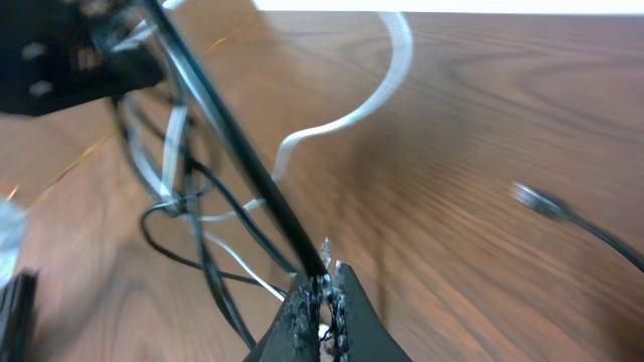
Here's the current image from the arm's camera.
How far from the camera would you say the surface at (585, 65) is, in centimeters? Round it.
Maybe 30 cm.

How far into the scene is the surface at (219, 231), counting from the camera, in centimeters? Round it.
Close to 39 cm.

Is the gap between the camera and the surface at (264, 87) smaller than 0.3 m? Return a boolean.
false

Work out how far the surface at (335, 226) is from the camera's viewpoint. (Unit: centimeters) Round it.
I'd say 32 cm.

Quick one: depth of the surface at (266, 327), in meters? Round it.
0.28 m, roughly.

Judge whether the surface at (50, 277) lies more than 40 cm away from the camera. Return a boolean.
true

